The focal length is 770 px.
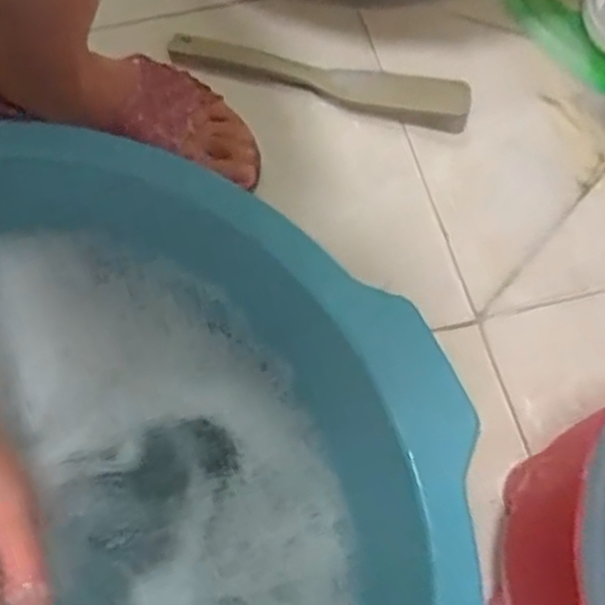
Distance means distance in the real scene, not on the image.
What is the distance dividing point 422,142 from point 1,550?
16.85 inches

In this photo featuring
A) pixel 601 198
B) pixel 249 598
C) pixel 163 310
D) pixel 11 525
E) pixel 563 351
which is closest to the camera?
pixel 11 525

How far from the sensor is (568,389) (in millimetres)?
551

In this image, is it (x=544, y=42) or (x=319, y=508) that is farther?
(x=544, y=42)

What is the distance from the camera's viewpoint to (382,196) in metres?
0.596

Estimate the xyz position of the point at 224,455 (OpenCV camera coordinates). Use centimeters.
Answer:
(-4.1, 7.8, 39.9)

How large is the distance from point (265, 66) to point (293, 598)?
1.327ft

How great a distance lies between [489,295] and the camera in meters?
0.571

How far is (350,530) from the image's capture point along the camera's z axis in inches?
15.41

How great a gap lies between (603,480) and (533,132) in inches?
14.54

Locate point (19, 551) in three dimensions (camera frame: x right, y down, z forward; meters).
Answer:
(-0.120, 0.106, 0.319)

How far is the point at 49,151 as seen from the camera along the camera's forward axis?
1.135 feet

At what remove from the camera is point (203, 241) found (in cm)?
36.4

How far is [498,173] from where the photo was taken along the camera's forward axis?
61.5 centimetres

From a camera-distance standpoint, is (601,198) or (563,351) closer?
(563,351)

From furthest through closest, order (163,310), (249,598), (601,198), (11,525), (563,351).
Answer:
(601,198) > (563,351) > (163,310) > (249,598) > (11,525)

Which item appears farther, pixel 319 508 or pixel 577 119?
pixel 577 119

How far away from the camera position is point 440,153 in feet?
2.008

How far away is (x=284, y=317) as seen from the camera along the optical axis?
37.6cm

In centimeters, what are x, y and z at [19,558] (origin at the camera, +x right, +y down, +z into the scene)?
(-12.1, 10.9, 31.9)

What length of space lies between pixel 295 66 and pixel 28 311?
0.321 metres

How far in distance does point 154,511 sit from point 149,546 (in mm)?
17
